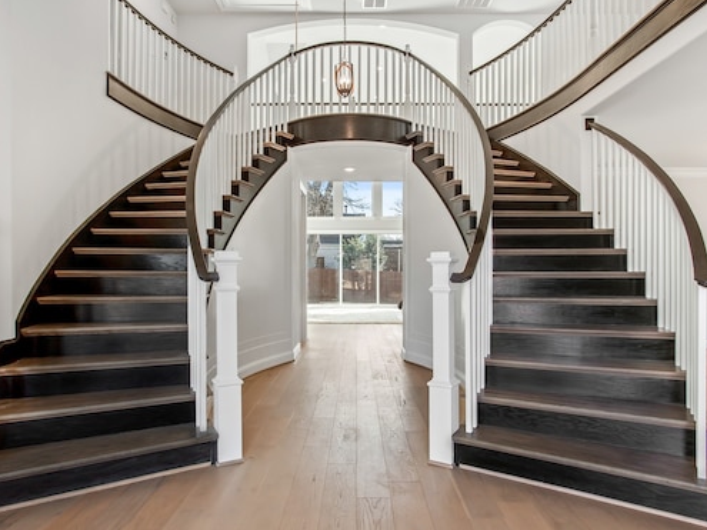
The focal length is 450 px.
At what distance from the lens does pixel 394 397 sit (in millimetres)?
3548

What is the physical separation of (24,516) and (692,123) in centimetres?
545

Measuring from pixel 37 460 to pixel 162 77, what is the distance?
4089 millimetres

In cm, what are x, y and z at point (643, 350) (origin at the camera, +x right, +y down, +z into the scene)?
(169, 50, 256)

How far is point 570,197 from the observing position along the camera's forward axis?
422 cm

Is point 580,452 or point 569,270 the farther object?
point 569,270

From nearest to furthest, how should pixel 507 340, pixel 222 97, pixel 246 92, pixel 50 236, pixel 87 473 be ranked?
1. pixel 87 473
2. pixel 507 340
3. pixel 50 236
4. pixel 246 92
5. pixel 222 97

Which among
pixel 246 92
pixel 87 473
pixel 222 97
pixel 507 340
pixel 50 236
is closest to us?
pixel 87 473

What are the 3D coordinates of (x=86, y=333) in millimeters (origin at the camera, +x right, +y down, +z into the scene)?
(-1627, 420, 2739)

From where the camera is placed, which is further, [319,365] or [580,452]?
[319,365]

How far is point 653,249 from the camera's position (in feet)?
9.26

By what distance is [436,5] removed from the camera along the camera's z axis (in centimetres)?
718

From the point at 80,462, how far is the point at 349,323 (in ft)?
21.3

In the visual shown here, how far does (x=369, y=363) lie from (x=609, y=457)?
9.99ft

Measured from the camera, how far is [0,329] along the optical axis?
267 cm

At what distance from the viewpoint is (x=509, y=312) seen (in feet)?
9.81

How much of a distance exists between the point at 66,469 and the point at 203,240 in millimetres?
1775

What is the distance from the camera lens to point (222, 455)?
7.75 feet

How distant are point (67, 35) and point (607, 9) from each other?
428cm

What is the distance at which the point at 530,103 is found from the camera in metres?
5.23

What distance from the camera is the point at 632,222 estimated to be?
316cm

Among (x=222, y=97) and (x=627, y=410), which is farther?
(x=222, y=97)

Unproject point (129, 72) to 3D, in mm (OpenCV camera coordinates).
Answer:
(-2170, -1866, 4406)
